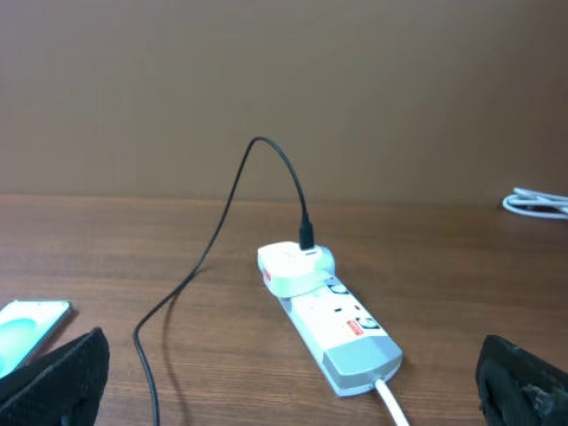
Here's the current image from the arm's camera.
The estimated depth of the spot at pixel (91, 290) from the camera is 428mm.
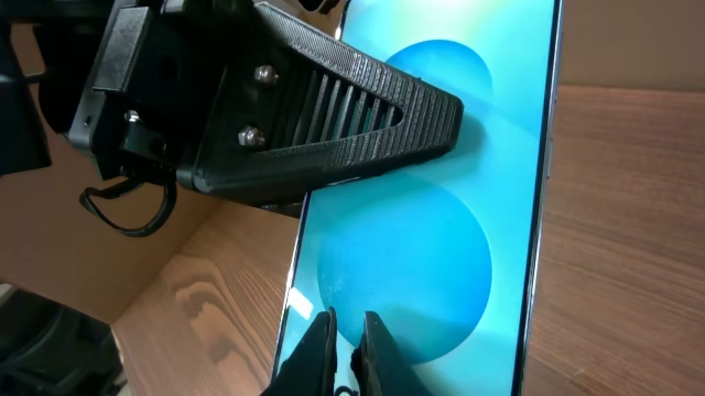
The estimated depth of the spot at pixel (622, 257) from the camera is 370mm.
